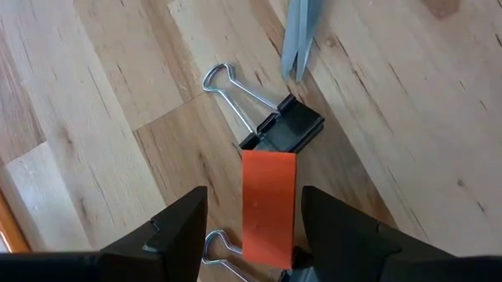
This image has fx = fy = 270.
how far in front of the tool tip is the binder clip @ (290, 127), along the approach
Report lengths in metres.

0.016 metres along the approach axis.

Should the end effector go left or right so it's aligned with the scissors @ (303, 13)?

It's right for the scissors @ (303, 13).

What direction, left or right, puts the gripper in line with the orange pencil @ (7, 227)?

Left, judging by the image.

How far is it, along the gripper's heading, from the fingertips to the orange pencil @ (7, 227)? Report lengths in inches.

Around 0.7 inches to go.

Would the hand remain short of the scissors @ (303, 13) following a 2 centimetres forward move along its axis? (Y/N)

Y

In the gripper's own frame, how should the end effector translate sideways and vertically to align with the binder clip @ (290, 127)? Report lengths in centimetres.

The gripper should go 1.3 centimetres right and 2.6 centimetres up.

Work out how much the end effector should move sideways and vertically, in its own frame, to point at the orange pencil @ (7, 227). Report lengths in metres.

It's 0.127 metres left and 0.027 metres down.

